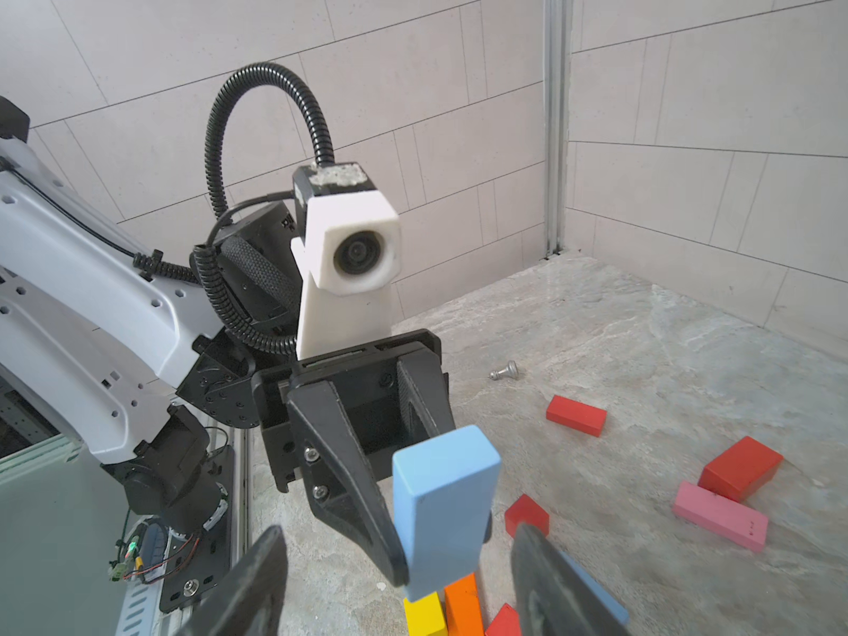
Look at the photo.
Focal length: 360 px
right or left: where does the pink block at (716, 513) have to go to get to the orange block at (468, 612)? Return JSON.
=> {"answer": "left"}
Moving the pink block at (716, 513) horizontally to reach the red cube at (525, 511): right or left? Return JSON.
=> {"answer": "left"}
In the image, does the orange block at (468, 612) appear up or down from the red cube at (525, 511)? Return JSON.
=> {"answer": "down"}
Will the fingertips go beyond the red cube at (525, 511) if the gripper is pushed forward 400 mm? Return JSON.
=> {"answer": true}
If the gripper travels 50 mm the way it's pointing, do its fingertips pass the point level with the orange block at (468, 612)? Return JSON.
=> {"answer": false}
